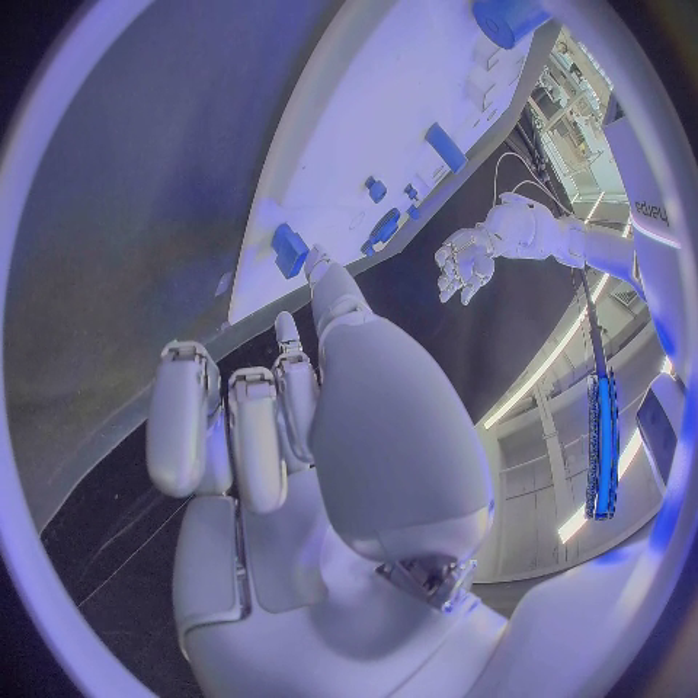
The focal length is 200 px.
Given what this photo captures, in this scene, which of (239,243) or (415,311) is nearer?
(239,243)

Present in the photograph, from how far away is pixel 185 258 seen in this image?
8.0cm

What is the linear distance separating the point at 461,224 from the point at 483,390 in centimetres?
86.7

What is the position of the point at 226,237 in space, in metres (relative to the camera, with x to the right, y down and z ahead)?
(-0.067, -0.051, 0.094)

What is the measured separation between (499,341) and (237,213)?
1355 mm

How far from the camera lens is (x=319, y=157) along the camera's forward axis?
78 mm

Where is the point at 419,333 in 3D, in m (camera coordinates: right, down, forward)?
(0.457, -0.070, 1.099)

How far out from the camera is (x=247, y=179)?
0.077 meters

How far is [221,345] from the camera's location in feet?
0.633

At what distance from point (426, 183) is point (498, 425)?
289.5 cm

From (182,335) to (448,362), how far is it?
4.127 feet

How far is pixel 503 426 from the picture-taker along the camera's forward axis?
202.6 cm

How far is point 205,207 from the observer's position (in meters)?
0.070

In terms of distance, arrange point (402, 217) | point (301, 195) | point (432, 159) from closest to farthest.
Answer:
1. point (301, 195)
2. point (432, 159)
3. point (402, 217)

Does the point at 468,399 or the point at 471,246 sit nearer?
the point at 471,246

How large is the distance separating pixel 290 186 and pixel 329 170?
2.5 cm

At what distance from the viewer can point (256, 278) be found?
14.5 centimetres

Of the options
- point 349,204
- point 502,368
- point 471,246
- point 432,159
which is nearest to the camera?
point 349,204

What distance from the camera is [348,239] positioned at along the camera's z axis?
0.238 metres

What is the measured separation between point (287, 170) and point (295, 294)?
0.188 m

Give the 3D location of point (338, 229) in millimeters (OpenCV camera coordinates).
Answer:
(-4, -100, 190)

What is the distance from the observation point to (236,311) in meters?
0.158

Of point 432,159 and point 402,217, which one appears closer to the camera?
point 432,159
